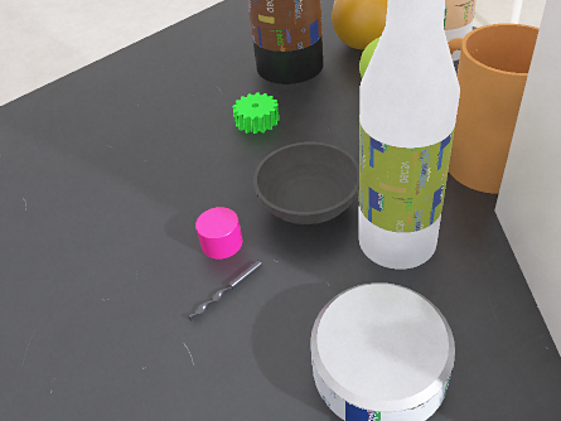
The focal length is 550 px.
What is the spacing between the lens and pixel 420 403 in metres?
0.299

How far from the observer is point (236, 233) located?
0.417 metres

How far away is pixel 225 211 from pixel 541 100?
0.237m

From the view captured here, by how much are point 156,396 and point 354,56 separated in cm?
42.8

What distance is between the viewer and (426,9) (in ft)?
0.895

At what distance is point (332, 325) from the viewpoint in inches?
13.13

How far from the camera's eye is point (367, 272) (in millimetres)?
402

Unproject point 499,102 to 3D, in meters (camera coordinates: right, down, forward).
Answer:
(0.160, -0.078, 0.385)

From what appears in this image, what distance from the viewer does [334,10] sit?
23.54 inches

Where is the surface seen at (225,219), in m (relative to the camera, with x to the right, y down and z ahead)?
(-0.042, 0.007, 0.419)

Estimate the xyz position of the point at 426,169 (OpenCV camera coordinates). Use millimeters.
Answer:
(91, -25, 333)

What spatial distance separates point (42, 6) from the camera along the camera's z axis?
7.319 feet

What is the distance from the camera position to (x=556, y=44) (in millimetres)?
300

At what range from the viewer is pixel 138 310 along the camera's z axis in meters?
0.399
